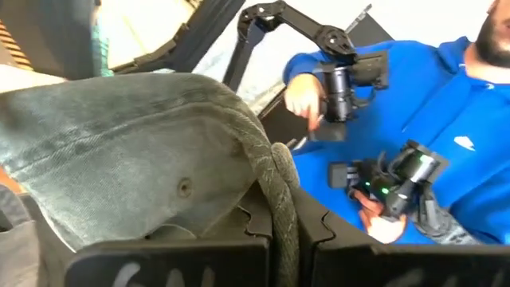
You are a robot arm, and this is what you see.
How far should the hand move laterally to line up with the grey cloth @ (x=137, y=152)?
(A) left: 0.054 metres (B) right: 0.054 metres
A
on the wrist cam picture how far up or down is the grey cloth @ (x=137, y=152) from where the fingers aim
(A) down: 0.021 metres (B) up: 0.021 metres
B
